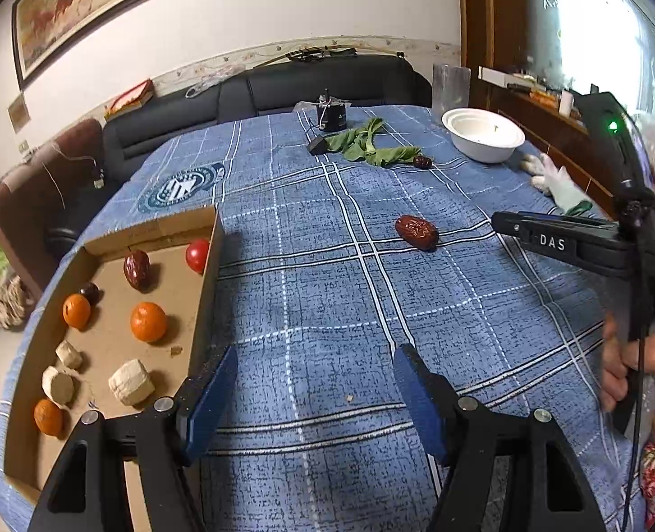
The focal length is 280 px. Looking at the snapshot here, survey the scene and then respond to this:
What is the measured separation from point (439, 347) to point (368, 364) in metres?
0.05

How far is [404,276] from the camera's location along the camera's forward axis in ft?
0.75

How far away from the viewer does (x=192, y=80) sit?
1.17 m

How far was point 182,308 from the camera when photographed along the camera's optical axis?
21.4cm

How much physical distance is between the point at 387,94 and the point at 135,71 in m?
1.46

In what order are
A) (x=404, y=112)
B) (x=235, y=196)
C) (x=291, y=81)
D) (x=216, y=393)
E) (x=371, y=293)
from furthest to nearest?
(x=291, y=81) → (x=404, y=112) → (x=235, y=196) → (x=371, y=293) → (x=216, y=393)

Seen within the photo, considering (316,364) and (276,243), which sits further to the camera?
(276,243)

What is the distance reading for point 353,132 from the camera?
1.430 feet

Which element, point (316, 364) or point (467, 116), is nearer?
point (316, 364)

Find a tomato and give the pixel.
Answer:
[197,256]

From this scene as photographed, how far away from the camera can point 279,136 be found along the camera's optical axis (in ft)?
1.65

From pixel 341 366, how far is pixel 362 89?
1.33 m

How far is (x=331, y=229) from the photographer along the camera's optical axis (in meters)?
0.28

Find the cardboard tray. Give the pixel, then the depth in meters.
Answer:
(203, 295), 0.184 meters

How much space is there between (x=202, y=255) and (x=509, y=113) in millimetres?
1153

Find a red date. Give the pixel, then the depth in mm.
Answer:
(136, 264), 224 mm

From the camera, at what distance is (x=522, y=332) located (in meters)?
0.18

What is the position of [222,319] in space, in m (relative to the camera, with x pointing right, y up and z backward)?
(-0.083, -0.042, -0.207)

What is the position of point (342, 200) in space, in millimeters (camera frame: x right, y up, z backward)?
(17, 71, -299)

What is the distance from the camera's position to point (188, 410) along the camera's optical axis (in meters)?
0.07
